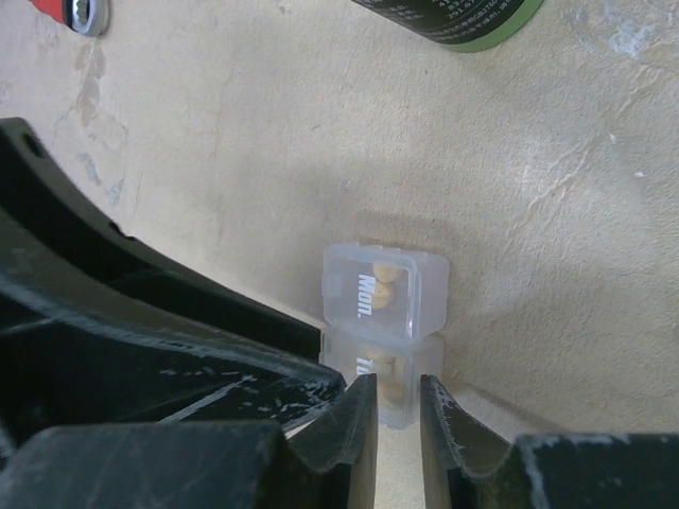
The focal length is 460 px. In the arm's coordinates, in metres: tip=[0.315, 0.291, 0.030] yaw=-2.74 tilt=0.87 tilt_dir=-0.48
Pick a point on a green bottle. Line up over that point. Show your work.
Green bottle: at (467, 25)
Spot straight below the gripper: (404, 371)
Offset right in the picture ≈ 0.021 m
Offset up in the picture ≈ 0.102 m
Picture right, in the arm's axes = (cos(yaw), sin(yaw)) = (cos(-2.74), sin(-2.74)) = (-0.920, -0.391)
Picture up, in the arm's axes = (-sin(yaw), cos(yaw)) = (0.391, -0.920)
Move = offset right · picture right + offset up · picture up = 0.021 · (-0.920, -0.391) + 0.102 · (0.391, -0.920) = (0.021, -0.102) m
New position = tip + move = (0.315, 0.291) + (0.021, -0.102) = (0.336, 0.189) m
Distance to move = √(0.021² + (-0.102)²) = 0.104 m
Lined up to begin with (within 0.02 m)? 0.104 ≥ 0.02, so no
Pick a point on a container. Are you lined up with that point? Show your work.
Container: at (382, 281)
Spot straight below the gripper: (404, 371)
Offset right in the picture ≈ -0.008 m
Offset up in the picture ≈ 0.028 m
Picture right, in the arm's axes = (cos(yaw), sin(yaw)) = (cos(-2.74), sin(-2.74)) = (-0.920, -0.391)
Picture up, in the arm's axes = (-sin(yaw), cos(yaw)) = (0.391, -0.920)
Move = offset right · picture right + offset up · picture up = -0.008 · (-0.920, -0.391) + 0.028 · (0.391, -0.920) = (0.018, -0.023) m
New position = tip + move = (0.315, 0.291) + (0.018, -0.023) = (0.333, 0.268) m
Distance to move = √(0.018² + (-0.023)²) = 0.029 m
Lined up (within 0.02 m)? 0.029 ≥ 0.02, so no
